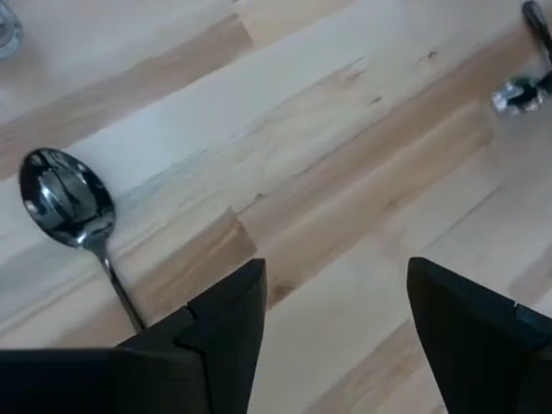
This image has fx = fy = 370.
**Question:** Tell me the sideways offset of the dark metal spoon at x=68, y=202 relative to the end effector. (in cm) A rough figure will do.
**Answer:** left 15

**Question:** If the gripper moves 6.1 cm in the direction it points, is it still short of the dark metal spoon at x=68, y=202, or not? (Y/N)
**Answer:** Y

